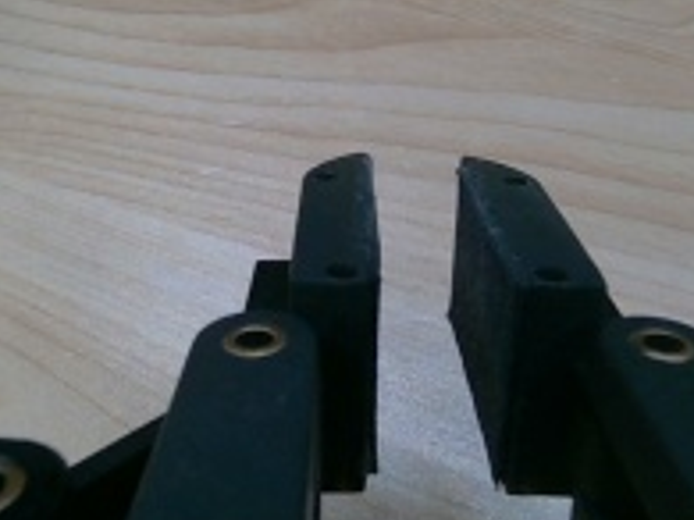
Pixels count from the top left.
(1) Estimate how far from the lens the surface at (108, 76) is. (in millimetres) Reply in plain English.
Solution: It's roughly 195 millimeters from the lens.
(2) What's the spatial distance between the surface at (201, 51) and the surface at (418, 97) (millimetres)? Reply in plain English.
Solution: About 59 millimeters.
(3) From the camera, how far is the surface at (201, 51) (millimetres)? Reply in plain English.
Solution: Roughly 198 millimeters from the viewpoint.
(4) i need the depth for the surface at (147, 368)
(in millimetres) Reply in plain English.
Solution: 145 millimeters from the camera.
